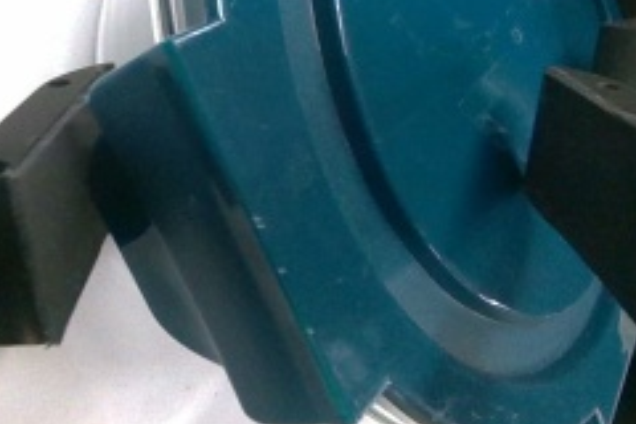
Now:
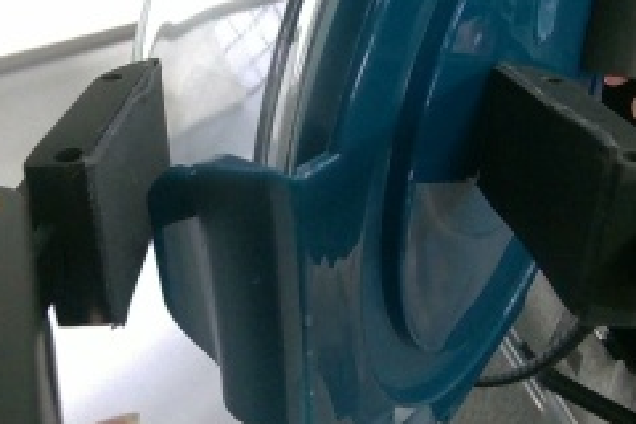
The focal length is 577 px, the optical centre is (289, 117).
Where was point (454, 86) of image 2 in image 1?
moved
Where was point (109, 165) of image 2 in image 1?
on the gripper
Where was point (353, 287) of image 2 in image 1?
moved
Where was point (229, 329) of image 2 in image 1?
on the gripper
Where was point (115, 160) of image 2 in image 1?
on the gripper
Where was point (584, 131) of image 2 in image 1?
on the gripper
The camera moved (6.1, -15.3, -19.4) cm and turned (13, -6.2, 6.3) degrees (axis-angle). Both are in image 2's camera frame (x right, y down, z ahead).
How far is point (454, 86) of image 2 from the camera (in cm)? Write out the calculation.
Same point in image 1: it moved, so can't triangulate
Estimated depth ≈ 9.7 cm
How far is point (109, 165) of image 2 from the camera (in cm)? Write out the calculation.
Same point in image 1: it moves with the camera, so can't triangulate
Estimated depth ≈ 7.9 cm
